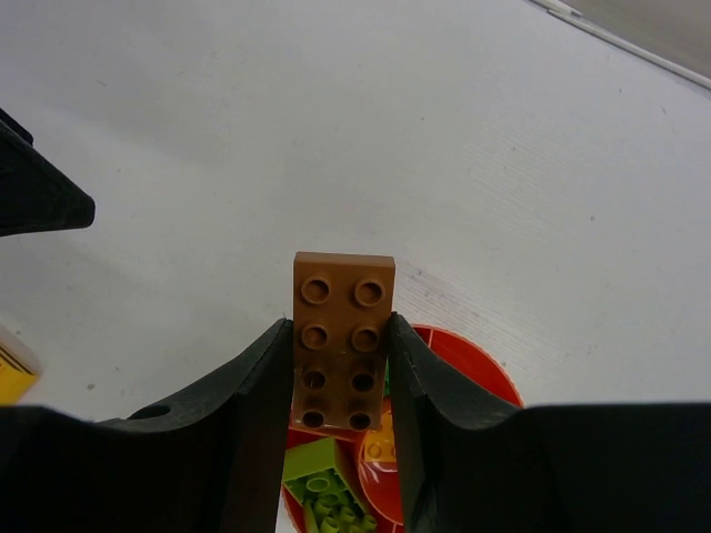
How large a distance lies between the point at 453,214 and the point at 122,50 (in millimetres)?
323

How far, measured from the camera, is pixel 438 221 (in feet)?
1.230

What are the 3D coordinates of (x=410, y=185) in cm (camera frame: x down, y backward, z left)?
(-7.2, -37.9, -4.5)

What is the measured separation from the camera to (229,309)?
1.147 ft

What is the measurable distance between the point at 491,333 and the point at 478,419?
311mm

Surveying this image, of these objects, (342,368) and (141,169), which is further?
(141,169)

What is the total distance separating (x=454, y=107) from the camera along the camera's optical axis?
39.5 centimetres

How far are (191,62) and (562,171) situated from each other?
0.344 m

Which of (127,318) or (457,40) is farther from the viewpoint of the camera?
(457,40)

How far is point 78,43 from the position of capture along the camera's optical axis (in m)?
0.378

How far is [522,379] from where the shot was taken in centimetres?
35.7

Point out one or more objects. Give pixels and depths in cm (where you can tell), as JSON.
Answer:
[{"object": "brown brick", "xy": [341, 333], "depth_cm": 14.1}, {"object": "orange-red bowl", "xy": [483, 378]}]

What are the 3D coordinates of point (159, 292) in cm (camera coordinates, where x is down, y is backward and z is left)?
(1.8, -34.8, 15.8)

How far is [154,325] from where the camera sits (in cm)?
34.3

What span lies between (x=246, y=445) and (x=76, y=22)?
45.1cm

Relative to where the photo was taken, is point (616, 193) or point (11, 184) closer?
point (11, 184)

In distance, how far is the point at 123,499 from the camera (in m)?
0.047

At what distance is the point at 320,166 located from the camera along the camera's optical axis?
0.376 m
